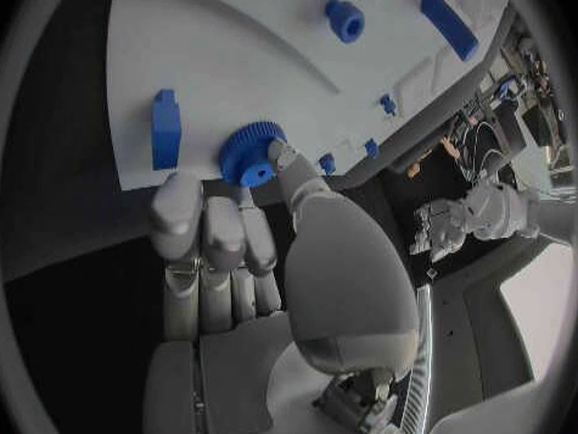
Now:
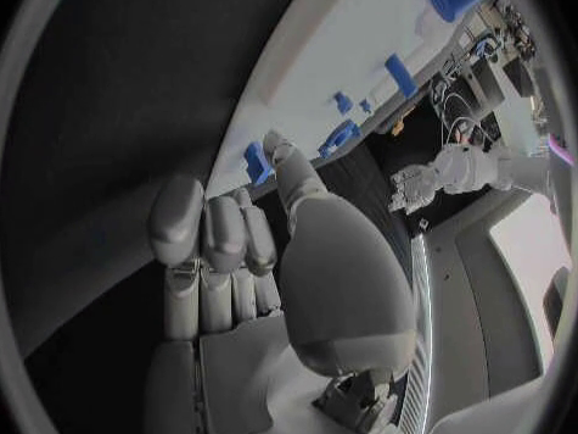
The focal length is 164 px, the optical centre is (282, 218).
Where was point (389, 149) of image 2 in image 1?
[405, 191]
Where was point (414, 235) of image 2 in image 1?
[421, 284]
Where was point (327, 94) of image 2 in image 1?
[315, 0]
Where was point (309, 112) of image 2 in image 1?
[283, 40]
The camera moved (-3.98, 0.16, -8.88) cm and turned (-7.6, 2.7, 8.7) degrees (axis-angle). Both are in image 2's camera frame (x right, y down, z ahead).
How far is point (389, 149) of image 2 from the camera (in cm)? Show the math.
Same point in image 1: (405, 191)
Lens distortion: too large to triangulate
Estimated depth ≈ 235.7 cm
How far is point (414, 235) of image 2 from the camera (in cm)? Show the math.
Same point in image 1: (421, 284)
Lens distortion: too large to triangulate
Estimated depth ≈ 242.7 cm
